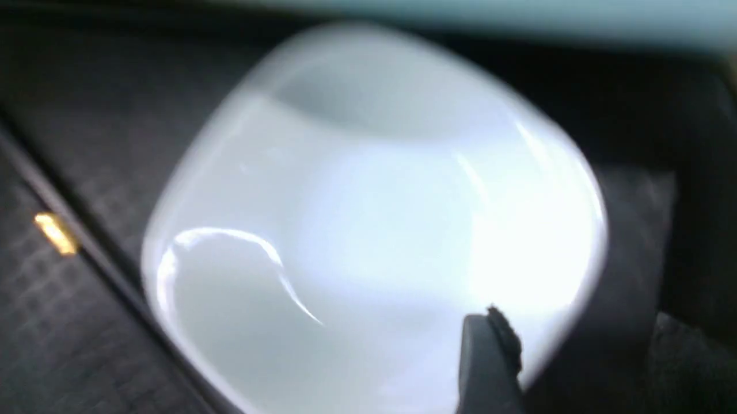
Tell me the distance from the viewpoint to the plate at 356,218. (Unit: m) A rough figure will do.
Roughly 0.19 meters.

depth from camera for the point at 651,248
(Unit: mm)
The depth is 168 millimeters.

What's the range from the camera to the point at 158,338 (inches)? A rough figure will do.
The point at 158,338 sits about 8 inches away.

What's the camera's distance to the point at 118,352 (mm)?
210 millimeters.

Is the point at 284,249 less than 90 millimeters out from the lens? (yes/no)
No.

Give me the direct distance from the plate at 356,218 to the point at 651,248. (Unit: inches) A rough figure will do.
About 4 inches, straight-line.

